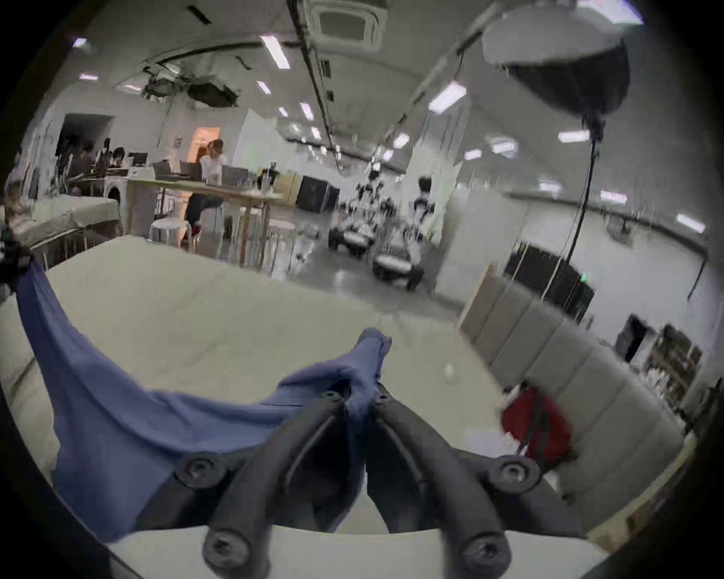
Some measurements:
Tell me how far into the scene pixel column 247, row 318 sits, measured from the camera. 0.61 m.
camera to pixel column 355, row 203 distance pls 3.42 m.
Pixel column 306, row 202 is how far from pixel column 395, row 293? 6.01 m.
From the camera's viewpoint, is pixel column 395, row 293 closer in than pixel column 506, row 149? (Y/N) Y.
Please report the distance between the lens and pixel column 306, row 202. 7.23 m.
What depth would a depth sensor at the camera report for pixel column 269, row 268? 2.21 m.
